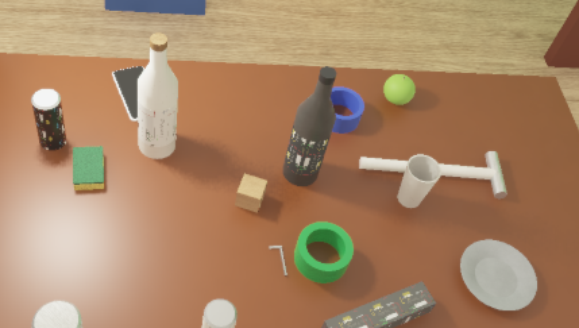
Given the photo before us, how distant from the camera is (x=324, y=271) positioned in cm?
131.1

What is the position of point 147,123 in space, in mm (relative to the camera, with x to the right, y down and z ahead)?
(-274, -79, 1373)

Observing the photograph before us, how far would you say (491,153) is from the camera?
62.06 inches

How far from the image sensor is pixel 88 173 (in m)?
1.38

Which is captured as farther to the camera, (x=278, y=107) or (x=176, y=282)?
(x=278, y=107)

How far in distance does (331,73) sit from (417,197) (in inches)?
13.75

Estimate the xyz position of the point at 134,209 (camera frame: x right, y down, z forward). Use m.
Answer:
(-0.301, 0.089, 1.378)

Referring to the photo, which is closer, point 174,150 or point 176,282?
point 176,282

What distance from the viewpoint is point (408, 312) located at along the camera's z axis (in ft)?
4.25

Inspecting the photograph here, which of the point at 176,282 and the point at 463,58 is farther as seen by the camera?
the point at 463,58

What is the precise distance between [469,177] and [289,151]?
0.41m

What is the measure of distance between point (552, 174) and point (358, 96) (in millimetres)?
471

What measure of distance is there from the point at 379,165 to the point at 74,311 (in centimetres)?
69.5

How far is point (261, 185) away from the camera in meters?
1.40

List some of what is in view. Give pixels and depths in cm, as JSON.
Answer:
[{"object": "sponge", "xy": [88, 168], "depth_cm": 138.9}, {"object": "block", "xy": [250, 193], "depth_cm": 138.4}, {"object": "box", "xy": [377, 316], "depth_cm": 128.1}, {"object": "hammer", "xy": [450, 170], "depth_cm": 153.1}]

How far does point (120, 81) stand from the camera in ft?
5.11

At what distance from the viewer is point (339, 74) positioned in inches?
66.38

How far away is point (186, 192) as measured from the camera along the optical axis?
1.42 metres
